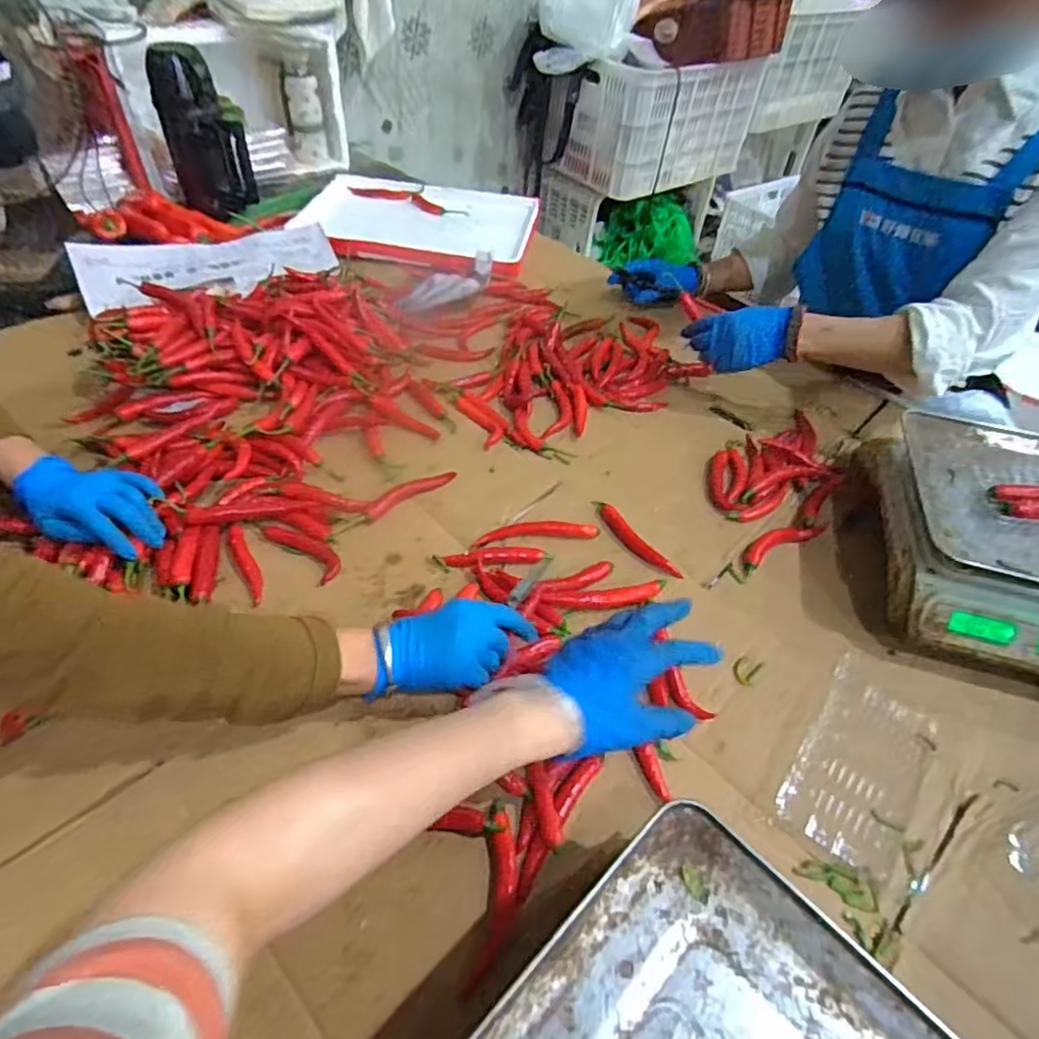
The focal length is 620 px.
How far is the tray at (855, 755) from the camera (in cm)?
53.0
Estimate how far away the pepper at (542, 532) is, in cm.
69.0
